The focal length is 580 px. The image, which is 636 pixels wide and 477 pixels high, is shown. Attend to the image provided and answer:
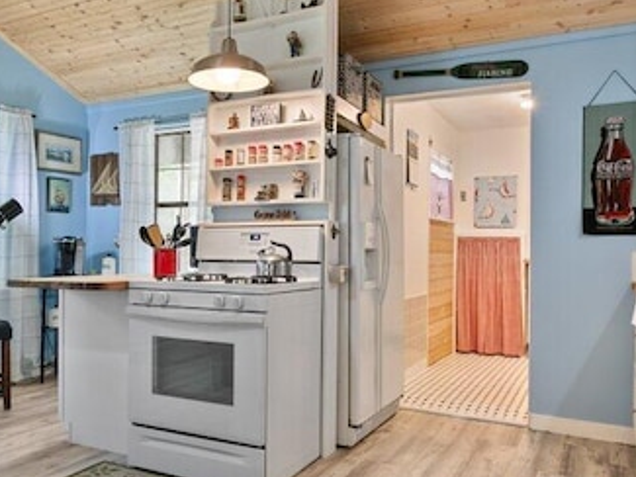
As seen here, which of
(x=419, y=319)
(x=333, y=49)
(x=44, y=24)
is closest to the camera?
(x=333, y=49)

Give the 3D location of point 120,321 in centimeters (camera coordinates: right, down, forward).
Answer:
(-101, 42, 293)

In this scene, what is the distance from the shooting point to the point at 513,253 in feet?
20.5

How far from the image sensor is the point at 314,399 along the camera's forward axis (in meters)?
3.02

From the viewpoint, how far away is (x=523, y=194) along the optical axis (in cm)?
644

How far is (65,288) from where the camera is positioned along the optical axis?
2782mm

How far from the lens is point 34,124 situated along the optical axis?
4.93 meters

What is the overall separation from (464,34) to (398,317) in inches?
74.9

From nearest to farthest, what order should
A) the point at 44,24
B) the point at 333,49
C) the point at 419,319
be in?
the point at 333,49 < the point at 44,24 < the point at 419,319

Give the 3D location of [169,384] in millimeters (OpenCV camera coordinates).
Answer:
(-710, 690, 2750)

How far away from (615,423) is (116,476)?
2804mm

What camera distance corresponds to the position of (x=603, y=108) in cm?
351

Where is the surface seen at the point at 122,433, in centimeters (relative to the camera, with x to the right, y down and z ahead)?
(-100, 99, 296)

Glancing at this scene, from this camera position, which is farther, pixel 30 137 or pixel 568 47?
pixel 30 137

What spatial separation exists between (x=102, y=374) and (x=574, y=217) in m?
2.88

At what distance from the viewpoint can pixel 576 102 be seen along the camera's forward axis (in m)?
3.58

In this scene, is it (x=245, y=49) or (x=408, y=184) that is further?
(x=408, y=184)

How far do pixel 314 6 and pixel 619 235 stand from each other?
2264mm

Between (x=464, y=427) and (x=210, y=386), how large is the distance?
1.80 meters

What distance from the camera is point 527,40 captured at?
3.69 metres

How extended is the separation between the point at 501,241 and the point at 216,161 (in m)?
3.80

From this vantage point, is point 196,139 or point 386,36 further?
point 196,139

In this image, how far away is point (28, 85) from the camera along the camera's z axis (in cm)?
487
